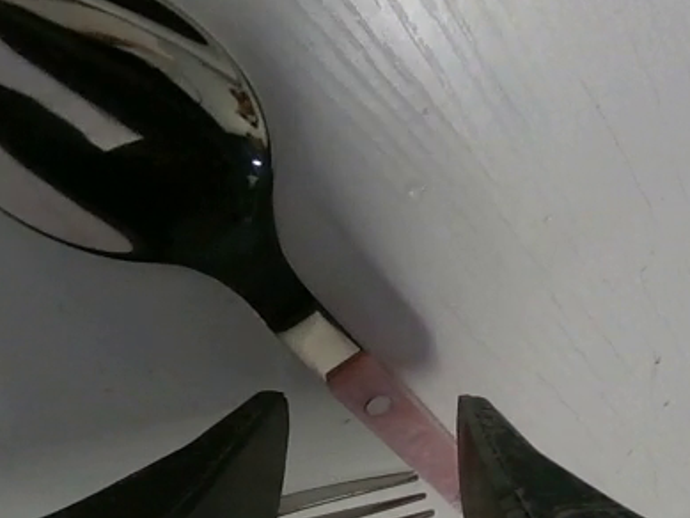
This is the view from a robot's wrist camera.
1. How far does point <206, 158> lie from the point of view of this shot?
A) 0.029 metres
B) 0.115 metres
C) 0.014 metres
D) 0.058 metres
B) 0.115 metres
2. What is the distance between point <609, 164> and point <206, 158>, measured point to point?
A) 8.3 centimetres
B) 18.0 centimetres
A) 8.3 centimetres
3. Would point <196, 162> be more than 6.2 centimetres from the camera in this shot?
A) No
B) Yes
B) Yes
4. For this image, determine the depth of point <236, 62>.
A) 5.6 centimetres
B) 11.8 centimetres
B) 11.8 centimetres
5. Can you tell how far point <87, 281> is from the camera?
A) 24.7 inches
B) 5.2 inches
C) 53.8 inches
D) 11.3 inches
B) 5.2 inches
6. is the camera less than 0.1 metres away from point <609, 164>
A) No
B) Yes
A) No
